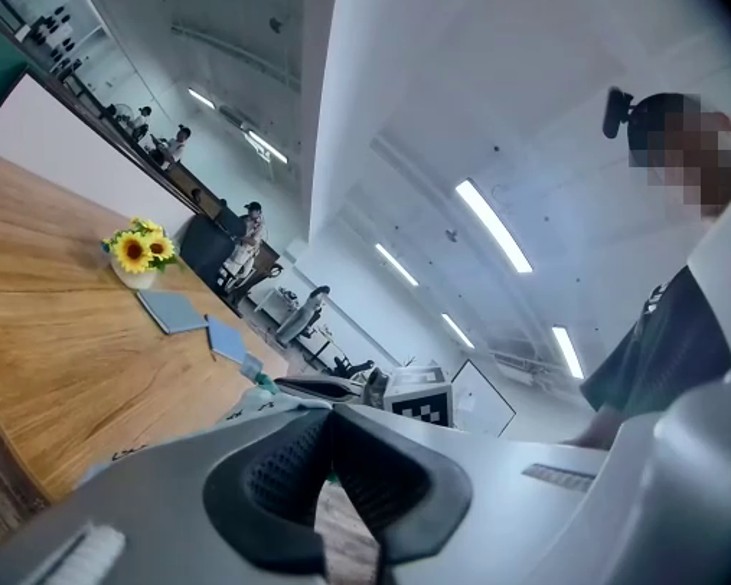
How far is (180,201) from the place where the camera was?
0.832 meters

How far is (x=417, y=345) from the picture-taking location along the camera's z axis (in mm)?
5562

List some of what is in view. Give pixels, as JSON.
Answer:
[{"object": "pouch", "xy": [258, 382]}]

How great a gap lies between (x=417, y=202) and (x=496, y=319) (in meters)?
2.896

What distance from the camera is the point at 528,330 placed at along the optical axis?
3.785 metres

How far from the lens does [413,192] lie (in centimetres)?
328.1

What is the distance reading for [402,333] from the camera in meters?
5.491

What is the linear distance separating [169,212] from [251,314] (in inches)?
154.71

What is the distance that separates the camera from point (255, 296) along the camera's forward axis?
4605 millimetres

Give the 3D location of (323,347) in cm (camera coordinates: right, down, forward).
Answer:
(-96.2, 130.7, 492.0)

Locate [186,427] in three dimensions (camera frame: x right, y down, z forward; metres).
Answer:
(-0.292, 0.229, 0.254)

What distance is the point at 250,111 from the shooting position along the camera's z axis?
340.7cm

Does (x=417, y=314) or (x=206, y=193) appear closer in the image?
(x=206, y=193)

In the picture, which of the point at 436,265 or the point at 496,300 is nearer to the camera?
the point at 496,300

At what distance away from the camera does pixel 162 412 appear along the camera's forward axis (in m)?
0.231

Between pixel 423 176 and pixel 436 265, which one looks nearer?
pixel 423 176

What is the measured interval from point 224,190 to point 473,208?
508.5 centimetres

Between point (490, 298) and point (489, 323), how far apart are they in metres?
0.902
